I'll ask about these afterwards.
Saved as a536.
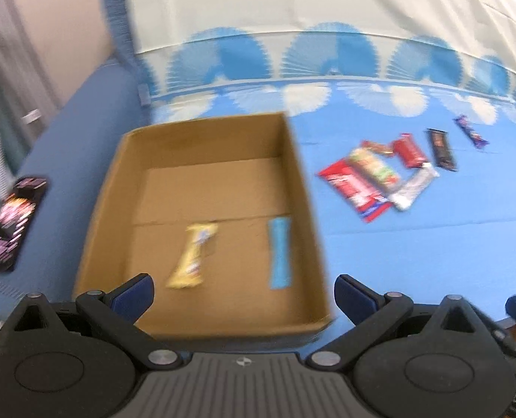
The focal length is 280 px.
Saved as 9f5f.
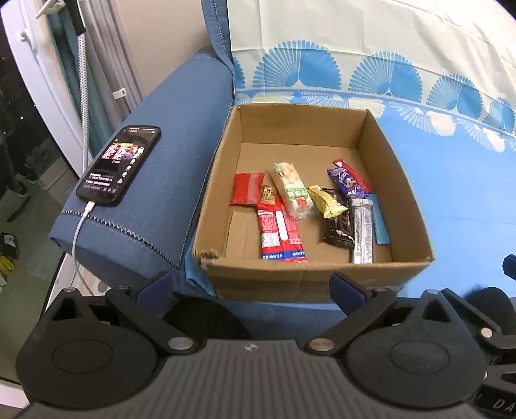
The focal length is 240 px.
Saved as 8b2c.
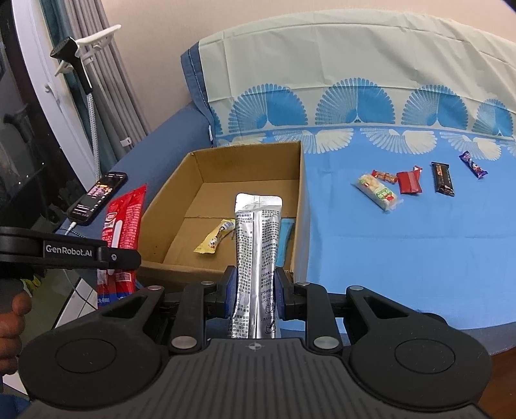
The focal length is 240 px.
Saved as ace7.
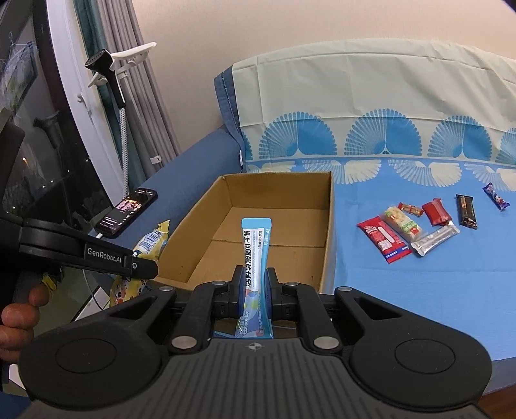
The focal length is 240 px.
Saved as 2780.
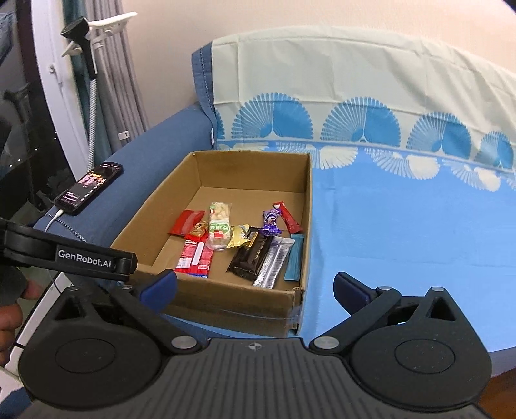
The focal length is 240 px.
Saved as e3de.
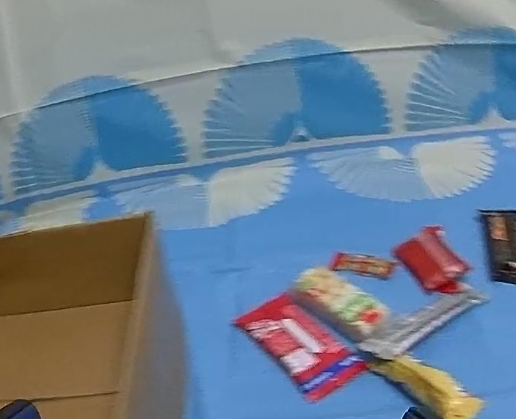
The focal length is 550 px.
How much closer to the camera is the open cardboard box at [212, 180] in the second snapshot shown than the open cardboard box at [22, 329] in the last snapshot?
0.228 meters
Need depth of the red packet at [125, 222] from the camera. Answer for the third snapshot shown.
approx. 0.226 meters
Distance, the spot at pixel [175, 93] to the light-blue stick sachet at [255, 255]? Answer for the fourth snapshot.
approx. 1.178 meters
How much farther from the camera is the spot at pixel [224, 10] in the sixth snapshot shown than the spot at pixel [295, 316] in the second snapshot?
0.409 meters
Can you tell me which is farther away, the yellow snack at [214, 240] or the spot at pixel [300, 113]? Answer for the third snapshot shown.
the spot at pixel [300, 113]
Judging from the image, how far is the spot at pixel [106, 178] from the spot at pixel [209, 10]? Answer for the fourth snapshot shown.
approx. 0.976 meters
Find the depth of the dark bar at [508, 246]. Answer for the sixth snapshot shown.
approx. 0.577 meters
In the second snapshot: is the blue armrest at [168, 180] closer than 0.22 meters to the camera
no
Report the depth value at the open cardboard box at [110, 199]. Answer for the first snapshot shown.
approx. 0.372 meters
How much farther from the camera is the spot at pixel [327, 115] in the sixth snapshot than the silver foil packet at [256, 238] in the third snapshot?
0.640 meters
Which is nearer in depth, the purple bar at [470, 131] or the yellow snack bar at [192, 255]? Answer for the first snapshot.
the yellow snack bar
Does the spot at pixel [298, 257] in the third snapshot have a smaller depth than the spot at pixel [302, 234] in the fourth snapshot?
yes
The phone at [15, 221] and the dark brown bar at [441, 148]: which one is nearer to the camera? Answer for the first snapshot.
the phone
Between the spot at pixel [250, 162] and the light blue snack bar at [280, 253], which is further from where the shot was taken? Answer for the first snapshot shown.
the spot at pixel [250, 162]
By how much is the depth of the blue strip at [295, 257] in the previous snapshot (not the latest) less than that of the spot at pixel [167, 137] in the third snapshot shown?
0.264 meters
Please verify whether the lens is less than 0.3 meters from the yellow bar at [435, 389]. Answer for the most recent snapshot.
no
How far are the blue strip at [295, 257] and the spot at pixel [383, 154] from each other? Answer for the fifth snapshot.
approx. 0.536 meters
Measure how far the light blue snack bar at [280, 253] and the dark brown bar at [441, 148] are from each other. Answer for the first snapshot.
approx. 0.460 meters
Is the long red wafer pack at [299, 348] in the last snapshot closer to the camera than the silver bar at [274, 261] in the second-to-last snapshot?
no
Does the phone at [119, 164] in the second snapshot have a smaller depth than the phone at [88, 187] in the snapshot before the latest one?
yes
